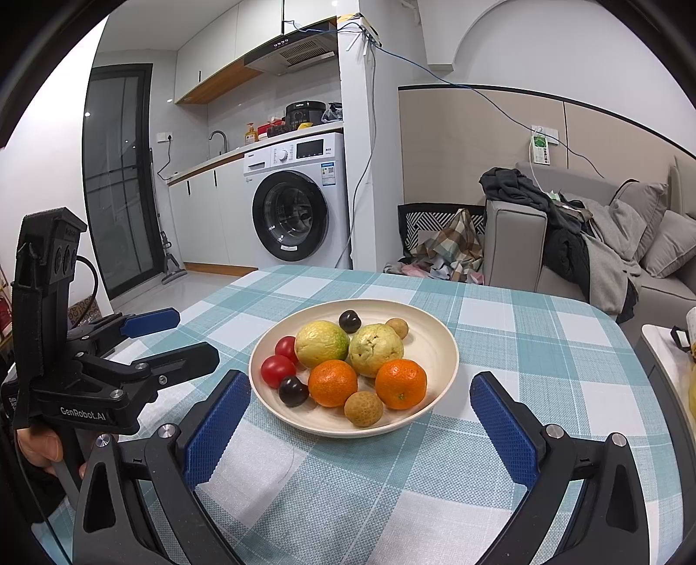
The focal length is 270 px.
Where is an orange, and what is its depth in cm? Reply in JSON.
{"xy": [332, 381], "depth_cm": 19.6}
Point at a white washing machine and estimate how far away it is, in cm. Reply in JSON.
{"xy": [312, 218], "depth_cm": 122.2}
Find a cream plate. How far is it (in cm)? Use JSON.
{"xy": [429, 344], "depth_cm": 27.1}
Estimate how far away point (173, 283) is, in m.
1.91
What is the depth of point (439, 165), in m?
1.40
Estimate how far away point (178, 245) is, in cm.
202.7
